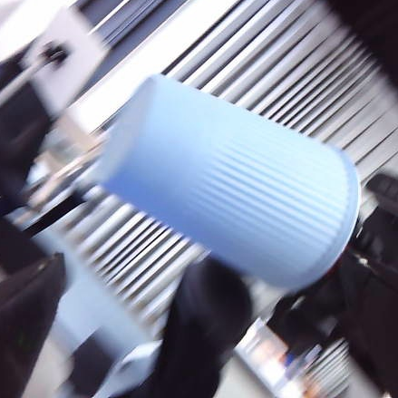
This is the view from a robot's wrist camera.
- If I wanted my jaws lined up with the tilted pale ribbed cup seen at [224, 181], how far would I slide sideways? Tell me briefly.
- Roughly 0.9 cm right.
- How far ahead, along the approach direction, is the tilted pale ribbed cup seen at [224, 181] from the gripper fingers? Answer in a sentence.
- That'd be 5.6 cm.
- Tell me whether the tilted pale ribbed cup seen at [224, 181] is above or below the gripper axis in the wrist view, and how far. Answer in a sentence.
- Shift 0.7 cm up to line up.
